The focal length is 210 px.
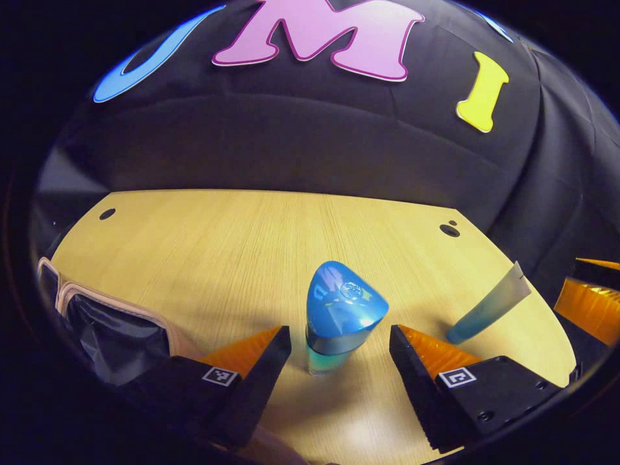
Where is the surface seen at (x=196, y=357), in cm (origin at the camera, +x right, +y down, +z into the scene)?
(-13.8, 15.6, 16.7)

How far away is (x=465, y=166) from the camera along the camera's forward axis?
1.414 feet

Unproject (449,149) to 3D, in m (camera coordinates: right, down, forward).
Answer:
(0.344, -0.249, 0.400)

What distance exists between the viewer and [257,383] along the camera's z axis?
0.245 feet

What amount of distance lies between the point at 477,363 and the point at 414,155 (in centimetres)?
50.2

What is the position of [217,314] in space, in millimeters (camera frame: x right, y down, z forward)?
(-121, 116, 226)

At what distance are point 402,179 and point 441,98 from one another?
10.74 inches

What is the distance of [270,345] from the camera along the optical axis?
0.114 metres

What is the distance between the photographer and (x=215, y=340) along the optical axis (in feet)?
0.637

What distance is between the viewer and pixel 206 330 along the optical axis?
20.3 cm

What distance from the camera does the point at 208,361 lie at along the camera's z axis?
85mm

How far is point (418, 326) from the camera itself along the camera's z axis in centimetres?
23.4

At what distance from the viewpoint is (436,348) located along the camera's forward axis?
0.089 metres

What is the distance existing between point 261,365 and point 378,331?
18.7cm

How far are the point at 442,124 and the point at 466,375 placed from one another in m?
0.546

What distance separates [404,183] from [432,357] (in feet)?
1.615

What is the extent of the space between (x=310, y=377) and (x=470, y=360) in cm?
16.6

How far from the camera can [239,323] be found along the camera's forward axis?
0.727ft
